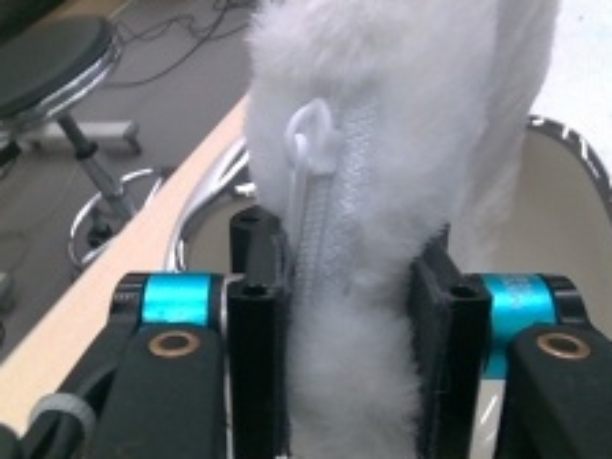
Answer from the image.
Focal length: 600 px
Prompt: Locate a white pouch and estimate the distance from the camera (millimeters).
Response: (400,127), 98 mm

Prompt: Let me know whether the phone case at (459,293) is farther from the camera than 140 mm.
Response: Phone case not visible.

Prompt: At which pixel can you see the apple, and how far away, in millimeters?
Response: No apple in this image.

Prompt: Estimate depth: the spot at (121,94). (Unit: millimeters) Just the number.
Response: 2006

